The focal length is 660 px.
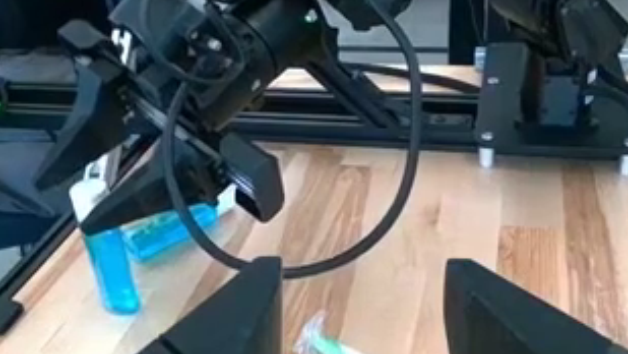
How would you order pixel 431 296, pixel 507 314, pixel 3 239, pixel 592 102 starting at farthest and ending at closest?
pixel 3 239, pixel 592 102, pixel 431 296, pixel 507 314

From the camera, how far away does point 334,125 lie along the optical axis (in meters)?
0.588

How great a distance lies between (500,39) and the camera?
0.605 meters

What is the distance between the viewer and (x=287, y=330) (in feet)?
1.323

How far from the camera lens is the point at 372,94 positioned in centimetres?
56.5

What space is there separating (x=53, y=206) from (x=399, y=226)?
812 millimetres

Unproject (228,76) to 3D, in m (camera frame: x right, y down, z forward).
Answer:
(-0.049, -0.057, 0.375)

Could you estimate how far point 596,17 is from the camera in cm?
47.9

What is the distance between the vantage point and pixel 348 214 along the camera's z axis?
1.645 feet

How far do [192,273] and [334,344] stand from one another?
123mm

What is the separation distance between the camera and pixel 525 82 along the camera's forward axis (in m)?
0.546

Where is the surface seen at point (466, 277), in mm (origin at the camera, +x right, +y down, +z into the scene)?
(22, 15, 97)

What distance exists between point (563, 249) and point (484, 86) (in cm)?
19.9

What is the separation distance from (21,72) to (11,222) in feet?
1.616

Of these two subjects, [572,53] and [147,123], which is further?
[572,53]

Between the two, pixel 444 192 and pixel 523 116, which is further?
pixel 523 116

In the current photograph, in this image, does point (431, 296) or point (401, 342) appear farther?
point (431, 296)

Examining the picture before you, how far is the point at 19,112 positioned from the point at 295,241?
0.383 meters

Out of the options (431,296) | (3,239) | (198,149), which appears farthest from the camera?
(3,239)

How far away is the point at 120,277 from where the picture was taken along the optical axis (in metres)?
0.418

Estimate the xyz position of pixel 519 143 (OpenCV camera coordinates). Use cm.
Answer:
(16.4, -2.7, 53.0)

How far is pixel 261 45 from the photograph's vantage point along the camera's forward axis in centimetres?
40.9

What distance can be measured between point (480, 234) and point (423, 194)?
0.064 meters
